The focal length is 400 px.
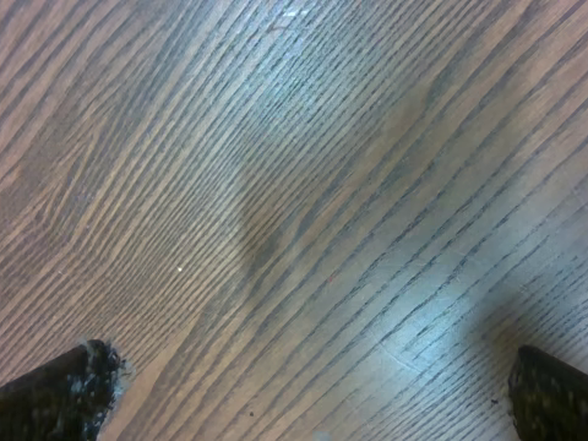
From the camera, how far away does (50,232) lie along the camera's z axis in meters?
0.203

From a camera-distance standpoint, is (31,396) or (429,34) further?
(429,34)

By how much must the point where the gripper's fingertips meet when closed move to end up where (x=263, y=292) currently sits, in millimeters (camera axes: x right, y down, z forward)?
(-20, 1, 102)

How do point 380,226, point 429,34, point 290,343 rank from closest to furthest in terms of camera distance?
point 429,34 → point 380,226 → point 290,343

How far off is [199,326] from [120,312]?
0.042m

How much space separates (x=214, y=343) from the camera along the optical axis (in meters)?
0.208

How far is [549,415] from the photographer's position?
0.253 ft

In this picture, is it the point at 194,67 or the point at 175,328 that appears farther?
the point at 175,328

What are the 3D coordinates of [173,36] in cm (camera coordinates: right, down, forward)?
(-5.1, -7.8, 17.0)

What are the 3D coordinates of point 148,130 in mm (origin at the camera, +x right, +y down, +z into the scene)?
(-65, -40, 182)

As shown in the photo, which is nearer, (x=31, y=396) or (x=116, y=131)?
(x=31, y=396)

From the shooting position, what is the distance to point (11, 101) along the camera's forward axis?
0.616 feet

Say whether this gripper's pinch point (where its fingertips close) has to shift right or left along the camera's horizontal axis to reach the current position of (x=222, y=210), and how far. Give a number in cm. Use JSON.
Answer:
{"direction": "left", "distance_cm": 3.9}

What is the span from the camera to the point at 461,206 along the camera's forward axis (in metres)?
0.172

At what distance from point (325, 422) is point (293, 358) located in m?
0.042

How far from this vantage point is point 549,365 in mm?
77

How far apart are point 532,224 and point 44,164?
8.91 inches

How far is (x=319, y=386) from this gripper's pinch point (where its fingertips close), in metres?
0.124

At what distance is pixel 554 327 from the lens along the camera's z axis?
0.181m

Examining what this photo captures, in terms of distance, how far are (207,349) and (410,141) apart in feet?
0.475

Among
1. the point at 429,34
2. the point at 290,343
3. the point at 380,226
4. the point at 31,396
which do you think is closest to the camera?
the point at 31,396

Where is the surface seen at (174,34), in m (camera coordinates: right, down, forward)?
(-0.050, -0.078, 0.170)

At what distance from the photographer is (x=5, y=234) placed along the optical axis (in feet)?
0.680

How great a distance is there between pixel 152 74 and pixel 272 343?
13.9 cm

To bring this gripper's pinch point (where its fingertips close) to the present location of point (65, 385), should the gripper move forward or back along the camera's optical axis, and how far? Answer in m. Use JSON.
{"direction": "back", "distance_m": 0.018}

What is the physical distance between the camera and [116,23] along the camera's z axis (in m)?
0.172

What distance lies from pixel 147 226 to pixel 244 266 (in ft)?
0.165
